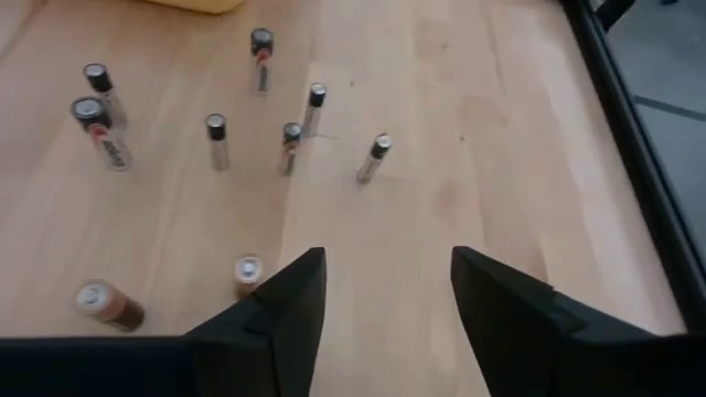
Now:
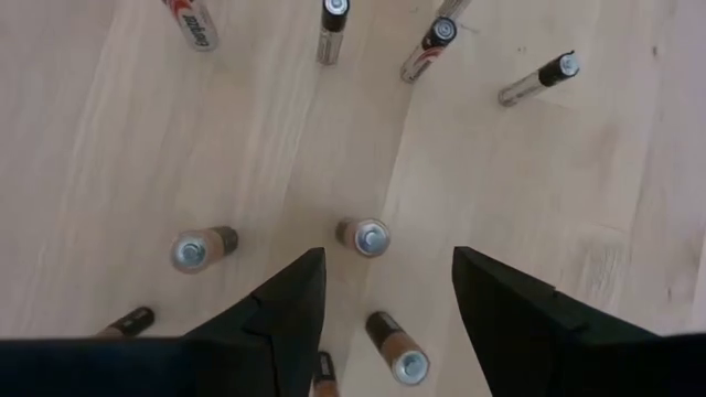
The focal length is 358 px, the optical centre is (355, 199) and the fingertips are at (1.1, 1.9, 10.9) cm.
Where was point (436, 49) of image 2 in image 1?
[292, 142]
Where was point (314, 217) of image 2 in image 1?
[216, 283]
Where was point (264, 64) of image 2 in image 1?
[170, 174]
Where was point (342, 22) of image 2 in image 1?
[223, 133]
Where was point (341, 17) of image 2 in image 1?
[221, 129]
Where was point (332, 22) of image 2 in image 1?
[215, 134]
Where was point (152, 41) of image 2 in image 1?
[76, 166]
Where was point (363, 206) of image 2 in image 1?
[258, 270]
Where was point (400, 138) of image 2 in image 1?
[284, 218]
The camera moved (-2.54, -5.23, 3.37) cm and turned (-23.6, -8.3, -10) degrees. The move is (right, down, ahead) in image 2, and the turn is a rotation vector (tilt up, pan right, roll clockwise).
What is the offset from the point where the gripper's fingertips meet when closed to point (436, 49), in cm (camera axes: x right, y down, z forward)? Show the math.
Match in image 1: (292, 142)
Lens distortion: small
With the camera's turn undone = (292, 142) rotated by (23.6, 8.3, 10) degrees = (366, -35)
Parallax in y = -35 − 49 = -84 px
Pixels from centre = -35 − 199 = -234 px
Depth = (focal length × move down − pixels from centre × move ahead) / parallax = (358 × (-5.23) − (-234) × 3.37) / (-84) = (-1872.34 − (-788.58)) / (-84) = -1083.76 / (-84) = 12.9 cm
Right of the camera = (x − centre x) × depth / focal length = (436 − 355) × 12.9 / 358 = 2.9 cm
Down from the camera = (y − centre y) × depth / focal length = (49 − 199) × 12.9 / 358 = -5.4 cm
From the fingertips = (right, down, depth) − fingertips = (2.9, -5.4, 12.9) − (1.1, 1.9, 10.9) = (1.8, -7.3, 2.0) cm
Would the fingertips close on that exact spot? no
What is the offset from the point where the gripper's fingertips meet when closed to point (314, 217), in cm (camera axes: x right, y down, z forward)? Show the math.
Match in image 1: (216, 283)
Lens distortion: small
With the camera's turn undone = (216, 283) rotated by (23.6, 8.3, 10) degrees = (274, 113)
Parallax in y = 113 − 217 = -104 px
Pixels from centre = 113 − 199 = -86 px
Depth = (focal length × move down − pixels from centre × move ahead) / parallax = (358 × (-5.23) − (-86) × 3.37) / (-104) = (-1872.34 − (-289.82)) / (-104) = -1582.52 / (-104) = 15.2 cm
Right of the camera = (x − centre x) × depth / focal length = (314 − 355) × 15.2 / 358 = -1.7 cm
Down from the camera = (y − centre y) × depth / focal length = (217 − 199) × 15.2 / 358 = 0.8 cm
From the fingertips = (right, down, depth) − fingertips = (-1.7, 0.8, 15.2) − (1.1, 1.9, 10.9) = (-2.8, -1.1, 4.3) cm
Would the fingertips close on that exact spot? no
